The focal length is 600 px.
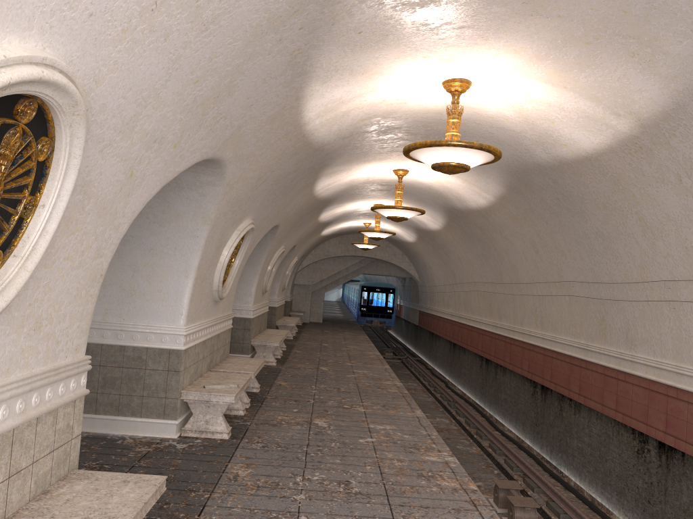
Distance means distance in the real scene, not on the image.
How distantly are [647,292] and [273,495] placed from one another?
510 cm

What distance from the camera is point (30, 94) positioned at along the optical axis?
7.54 feet

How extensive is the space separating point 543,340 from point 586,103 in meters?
6.14

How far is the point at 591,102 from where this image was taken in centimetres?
576

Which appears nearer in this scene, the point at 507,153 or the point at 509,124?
the point at 509,124

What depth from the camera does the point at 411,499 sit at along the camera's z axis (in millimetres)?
5284

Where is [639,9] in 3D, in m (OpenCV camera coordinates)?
(2.03, -1.74, 4.16)

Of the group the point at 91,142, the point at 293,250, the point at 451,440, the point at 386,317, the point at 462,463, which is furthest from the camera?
the point at 386,317

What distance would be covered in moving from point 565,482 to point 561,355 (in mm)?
2039

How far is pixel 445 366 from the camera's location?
20146 mm

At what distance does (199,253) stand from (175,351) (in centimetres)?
113

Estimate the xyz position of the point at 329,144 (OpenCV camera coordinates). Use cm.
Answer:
(-22, -151, 786)

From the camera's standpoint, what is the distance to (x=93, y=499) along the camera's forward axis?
3424 millimetres

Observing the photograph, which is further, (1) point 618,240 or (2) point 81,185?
(1) point 618,240

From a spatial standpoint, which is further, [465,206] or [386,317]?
[386,317]

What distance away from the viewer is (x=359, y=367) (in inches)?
528

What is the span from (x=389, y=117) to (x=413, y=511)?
14.9 ft

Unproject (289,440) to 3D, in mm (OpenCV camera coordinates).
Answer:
(-655, 2081, 6873)

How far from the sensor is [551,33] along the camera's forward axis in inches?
190

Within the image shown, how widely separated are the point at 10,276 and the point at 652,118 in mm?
5210

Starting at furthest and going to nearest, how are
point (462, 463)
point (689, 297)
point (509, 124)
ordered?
1. point (462, 463)
2. point (509, 124)
3. point (689, 297)

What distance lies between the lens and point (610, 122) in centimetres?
590

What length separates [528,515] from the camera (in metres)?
7.73
